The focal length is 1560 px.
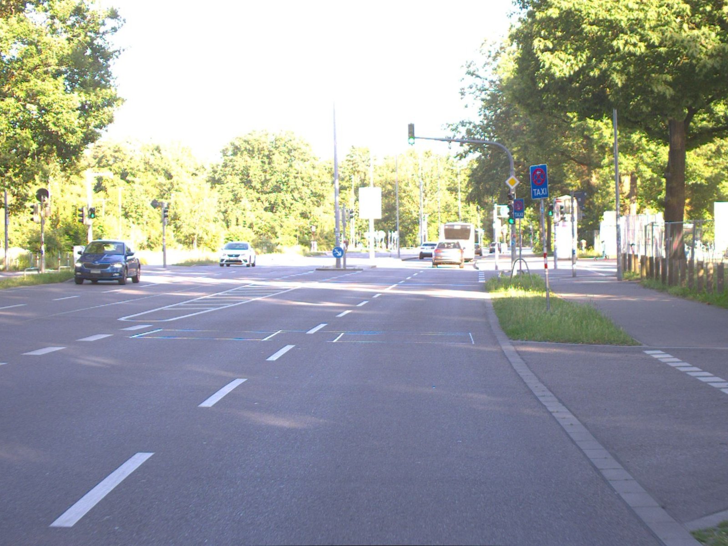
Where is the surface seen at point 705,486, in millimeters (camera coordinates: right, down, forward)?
(2166, 1342, 9886)

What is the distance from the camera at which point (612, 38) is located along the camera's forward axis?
136ft

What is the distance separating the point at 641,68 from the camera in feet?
134

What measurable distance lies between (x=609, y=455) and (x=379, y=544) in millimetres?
3772

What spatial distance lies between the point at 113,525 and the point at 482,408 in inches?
261

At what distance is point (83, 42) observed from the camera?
55524mm

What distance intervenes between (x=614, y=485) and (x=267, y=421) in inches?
158

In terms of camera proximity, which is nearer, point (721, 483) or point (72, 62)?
point (721, 483)

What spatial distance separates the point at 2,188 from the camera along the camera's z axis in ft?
196

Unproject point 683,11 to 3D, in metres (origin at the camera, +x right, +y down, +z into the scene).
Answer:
(7.95, -6.46, 38.71)

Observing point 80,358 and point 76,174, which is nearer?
point 80,358

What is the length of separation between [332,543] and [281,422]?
17.1 feet

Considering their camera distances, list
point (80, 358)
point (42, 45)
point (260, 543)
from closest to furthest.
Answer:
point (260, 543), point (80, 358), point (42, 45)

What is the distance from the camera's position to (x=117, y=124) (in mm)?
58757

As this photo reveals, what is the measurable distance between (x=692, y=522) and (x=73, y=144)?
58.1 meters

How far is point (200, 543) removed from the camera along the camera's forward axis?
7.95 m

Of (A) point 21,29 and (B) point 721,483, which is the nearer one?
(B) point 721,483

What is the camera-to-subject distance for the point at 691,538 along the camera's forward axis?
27.5 ft

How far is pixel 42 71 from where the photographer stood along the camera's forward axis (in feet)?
185

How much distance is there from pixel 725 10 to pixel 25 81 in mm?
28341

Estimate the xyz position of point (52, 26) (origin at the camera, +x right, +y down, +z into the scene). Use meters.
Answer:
(-10.78, -8.47, 53.88)

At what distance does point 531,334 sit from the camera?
2554cm

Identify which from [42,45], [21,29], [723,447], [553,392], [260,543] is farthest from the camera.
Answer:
[42,45]
